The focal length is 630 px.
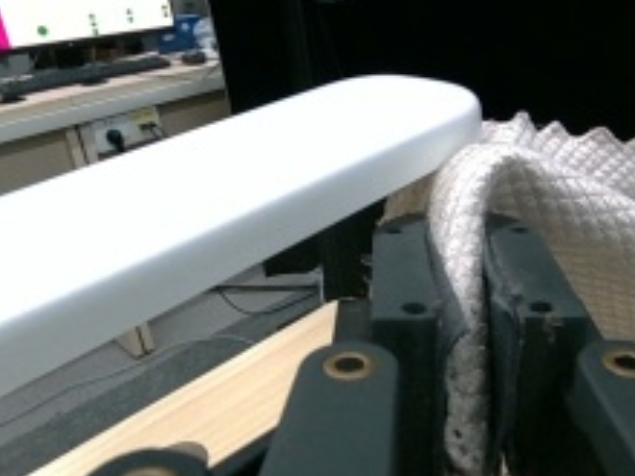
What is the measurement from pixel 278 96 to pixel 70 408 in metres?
0.967

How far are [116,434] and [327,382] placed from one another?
1.721 feet

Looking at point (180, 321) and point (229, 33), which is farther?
point (180, 321)

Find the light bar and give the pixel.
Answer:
(148,229)

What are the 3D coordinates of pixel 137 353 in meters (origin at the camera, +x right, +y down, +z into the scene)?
(-0.509, 0.331, 1.889)

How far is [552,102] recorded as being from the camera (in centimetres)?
112.9

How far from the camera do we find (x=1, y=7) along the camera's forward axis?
5.808 ft

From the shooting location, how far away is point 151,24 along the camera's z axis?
1.949 metres

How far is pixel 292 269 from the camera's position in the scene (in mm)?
1828

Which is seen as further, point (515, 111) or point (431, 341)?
point (515, 111)

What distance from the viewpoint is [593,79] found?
105.6cm

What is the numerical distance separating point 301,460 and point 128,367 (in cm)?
189.6

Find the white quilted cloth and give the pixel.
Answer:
(610, 255)

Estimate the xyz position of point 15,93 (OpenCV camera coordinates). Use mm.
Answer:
(-739, -359, 1649)

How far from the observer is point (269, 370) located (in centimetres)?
59.1

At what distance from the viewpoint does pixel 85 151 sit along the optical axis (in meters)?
1.611

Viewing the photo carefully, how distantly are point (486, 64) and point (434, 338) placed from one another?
1223mm

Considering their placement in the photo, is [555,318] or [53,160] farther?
[53,160]

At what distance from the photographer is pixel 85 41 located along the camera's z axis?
1.893m
